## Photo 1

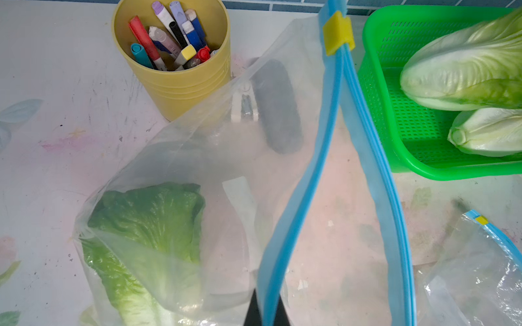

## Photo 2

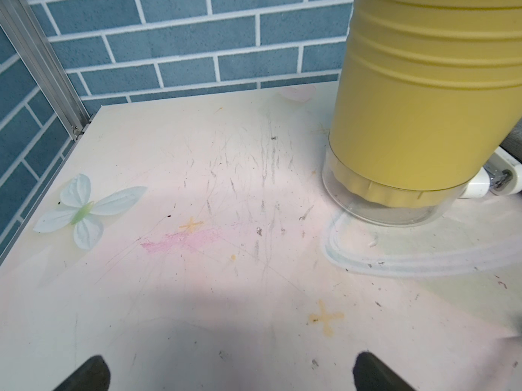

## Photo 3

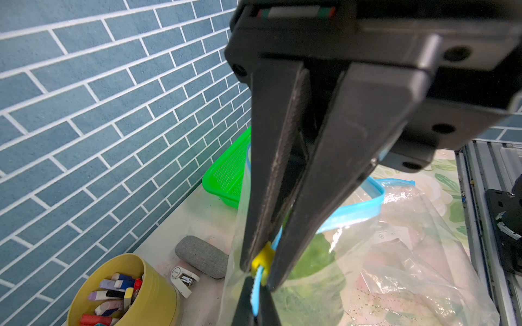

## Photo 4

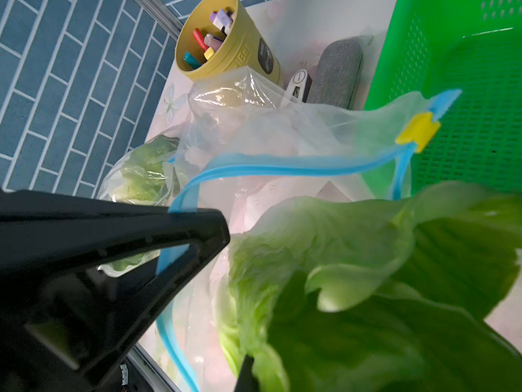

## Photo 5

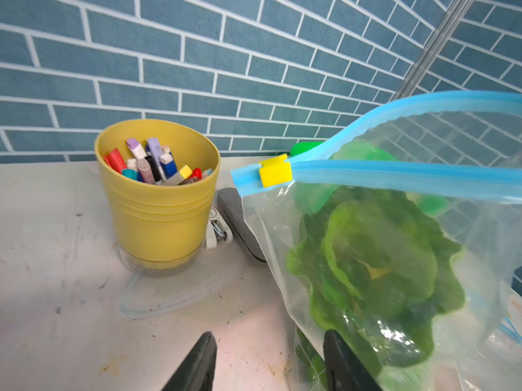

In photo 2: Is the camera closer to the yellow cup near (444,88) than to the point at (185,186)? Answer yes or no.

yes

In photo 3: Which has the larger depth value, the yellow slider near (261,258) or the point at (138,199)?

The point at (138,199) lies farther out.

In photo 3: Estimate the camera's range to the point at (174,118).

0.543 m from the camera.

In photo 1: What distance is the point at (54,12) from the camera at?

0.405 m, roughly.

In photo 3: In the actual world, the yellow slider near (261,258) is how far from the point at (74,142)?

0.482 m

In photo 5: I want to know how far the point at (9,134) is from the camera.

That's 0.345 m.

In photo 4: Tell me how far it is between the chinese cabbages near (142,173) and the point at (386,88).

Estimated: 0.383 m.

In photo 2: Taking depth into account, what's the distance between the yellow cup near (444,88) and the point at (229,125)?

Roughly 0.242 m.

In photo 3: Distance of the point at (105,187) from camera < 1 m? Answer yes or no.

yes

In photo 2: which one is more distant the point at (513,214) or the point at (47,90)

The point at (47,90) is deeper.

